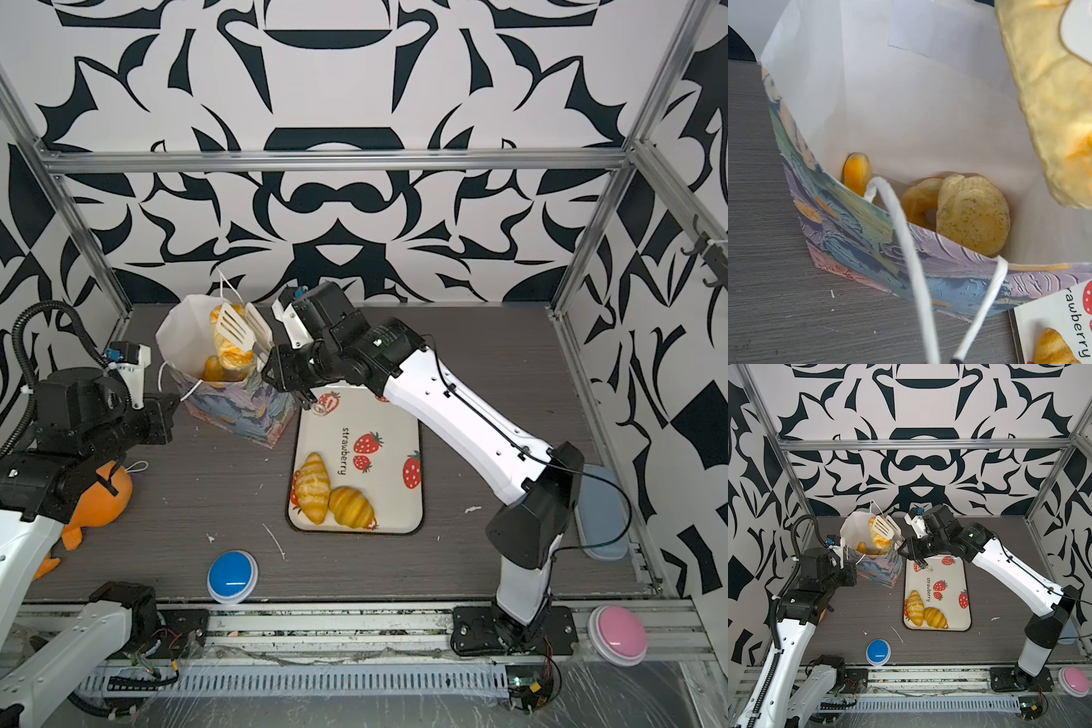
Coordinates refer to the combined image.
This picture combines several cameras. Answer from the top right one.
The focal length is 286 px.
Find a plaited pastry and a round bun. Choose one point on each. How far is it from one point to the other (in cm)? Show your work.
Plaited pastry: at (1084, 117), depth: about 11.3 cm
Round bun: at (973, 218), depth: about 32.0 cm
Difference across the image: about 4.3 cm
Depth difference = 32.0 - 11.3 = 20.7 cm
Straight-line distance = sqrt(difference across the image^2 + depth difference^2) = sqrt(4.3^2 + 20.7^2) = 21.1 cm
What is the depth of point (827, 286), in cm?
35.1
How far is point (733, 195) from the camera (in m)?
0.377
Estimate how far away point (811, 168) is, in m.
0.144
